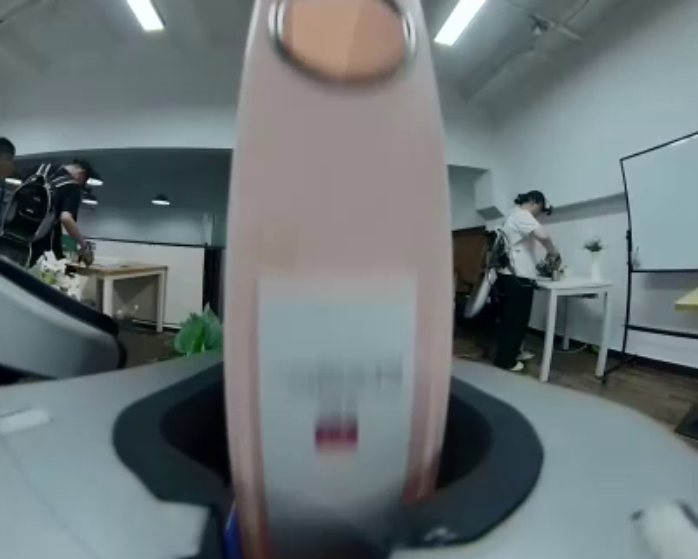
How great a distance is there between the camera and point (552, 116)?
201.7 centimetres

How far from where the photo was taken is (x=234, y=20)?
1803 millimetres

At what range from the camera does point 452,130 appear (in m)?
2.85

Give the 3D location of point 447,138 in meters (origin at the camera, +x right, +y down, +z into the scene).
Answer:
(1.253, -1.668, 2.850)

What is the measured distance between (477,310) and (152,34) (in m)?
4.68

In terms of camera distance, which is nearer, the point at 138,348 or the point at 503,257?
the point at 138,348

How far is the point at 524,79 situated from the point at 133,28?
4.76 meters

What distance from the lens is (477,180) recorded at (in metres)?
3.22

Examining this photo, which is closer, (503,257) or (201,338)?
(201,338)

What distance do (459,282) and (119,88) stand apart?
5.56 m

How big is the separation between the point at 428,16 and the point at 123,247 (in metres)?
4.08

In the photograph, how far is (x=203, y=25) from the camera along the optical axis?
179.5 centimetres

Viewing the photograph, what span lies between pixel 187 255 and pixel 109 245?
102.0cm

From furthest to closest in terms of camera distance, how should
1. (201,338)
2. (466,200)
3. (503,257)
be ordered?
(466,200) → (503,257) → (201,338)

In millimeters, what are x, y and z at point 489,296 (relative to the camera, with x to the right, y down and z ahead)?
(1201, 175, 2189)

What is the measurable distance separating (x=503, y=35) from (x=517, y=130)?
1.09 metres

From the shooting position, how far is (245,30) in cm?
197.4

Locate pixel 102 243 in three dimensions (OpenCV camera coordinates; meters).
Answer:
(-2.802, -0.263, 2.278)

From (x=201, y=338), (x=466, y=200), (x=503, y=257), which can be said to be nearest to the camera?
(x=201, y=338)

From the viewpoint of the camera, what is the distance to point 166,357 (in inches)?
19.14

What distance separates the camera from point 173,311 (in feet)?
8.32

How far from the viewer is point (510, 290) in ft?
6.63
